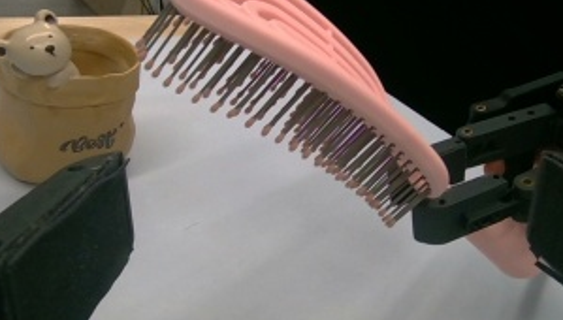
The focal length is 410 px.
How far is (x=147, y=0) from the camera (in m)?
1.578

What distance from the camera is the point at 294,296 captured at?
0.253 meters

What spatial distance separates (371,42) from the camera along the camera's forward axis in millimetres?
1372

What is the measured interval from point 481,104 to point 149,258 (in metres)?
0.206

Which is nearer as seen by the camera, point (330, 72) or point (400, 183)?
point (330, 72)

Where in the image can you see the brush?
(302, 93)

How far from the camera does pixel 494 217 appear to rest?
17.1 cm

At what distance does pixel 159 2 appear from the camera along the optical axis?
1.617 meters

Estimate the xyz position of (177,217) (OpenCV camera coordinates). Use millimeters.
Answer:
(-68, 37, 271)

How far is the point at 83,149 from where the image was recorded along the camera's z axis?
0.249 metres

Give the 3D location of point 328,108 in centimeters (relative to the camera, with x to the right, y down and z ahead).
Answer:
(1.4, -1.5, 11.8)

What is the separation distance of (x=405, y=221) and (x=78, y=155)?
25.3 cm

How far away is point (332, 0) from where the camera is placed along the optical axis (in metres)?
1.438

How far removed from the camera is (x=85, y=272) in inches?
2.89

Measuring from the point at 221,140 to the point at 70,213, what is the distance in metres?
0.284

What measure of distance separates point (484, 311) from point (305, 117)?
0.250m

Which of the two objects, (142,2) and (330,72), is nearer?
(330,72)
